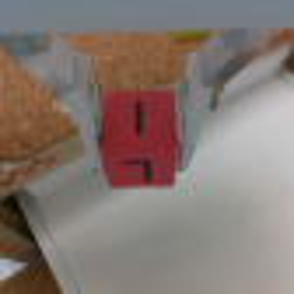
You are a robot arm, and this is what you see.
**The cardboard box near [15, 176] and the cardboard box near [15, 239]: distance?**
146 millimetres.

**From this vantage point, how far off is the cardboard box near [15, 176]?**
251 millimetres.

